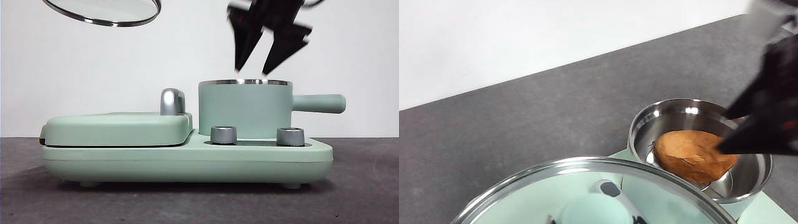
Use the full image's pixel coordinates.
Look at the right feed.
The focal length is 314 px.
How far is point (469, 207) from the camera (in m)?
0.172
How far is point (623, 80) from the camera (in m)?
0.671
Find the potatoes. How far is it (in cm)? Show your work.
Location: (694, 156)
Edges: (655, 145), (732, 166)
Size in pixels = sqrt((732 - 655)^2 + (166 - 145)^2) = 80 px
Real size ≈ 9.1 cm
Depth = focal length * real size / size in pixels = 314 * 9.1 / 80 = 35.7 cm
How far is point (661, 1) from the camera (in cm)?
73.3
